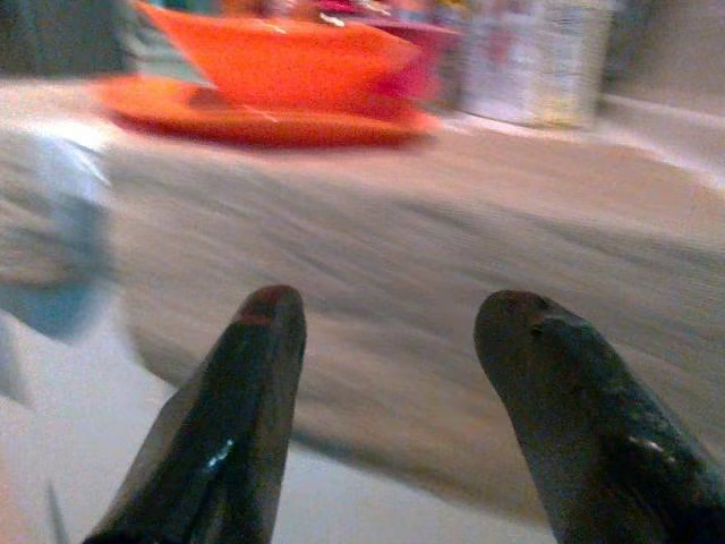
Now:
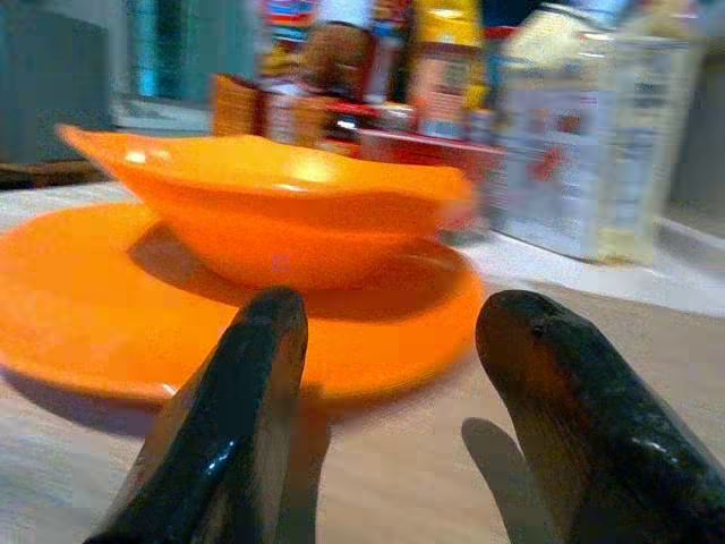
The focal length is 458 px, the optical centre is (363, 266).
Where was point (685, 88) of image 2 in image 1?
out of view
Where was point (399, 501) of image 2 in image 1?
[333, 163]
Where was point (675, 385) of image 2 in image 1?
[532, 157]
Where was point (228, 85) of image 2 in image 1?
out of view
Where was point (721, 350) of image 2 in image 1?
[587, 153]
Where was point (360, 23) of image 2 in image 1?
out of view
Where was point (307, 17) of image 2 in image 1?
out of view
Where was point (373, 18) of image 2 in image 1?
out of view
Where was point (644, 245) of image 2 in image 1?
[583, 112]
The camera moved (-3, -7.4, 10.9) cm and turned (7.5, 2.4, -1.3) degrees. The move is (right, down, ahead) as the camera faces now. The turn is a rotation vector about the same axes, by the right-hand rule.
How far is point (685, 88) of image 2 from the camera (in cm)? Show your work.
In image 1: out of view, so can't triangulate
Depth by eye ≈ 34.7 cm
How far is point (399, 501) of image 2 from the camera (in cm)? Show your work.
In image 1: (333, 163)
Lens distortion: small
With the camera's turn undone = (333, 163) rotated by (-7.5, -2.4, 1.3) degrees = (316, 223)
Shift in y = 223 - 501 = -278 px
Pixels from centre = 223 - 266 = -43 px
Depth = (focal length · move down - pixels from centre · move ahead) / shift = (458 · (-7.4) - (-43) · 10.9) / (-278) = (-3389.2 - (-468.7)) / (-278) = -2920.5 / (-278) = 10.5 cm
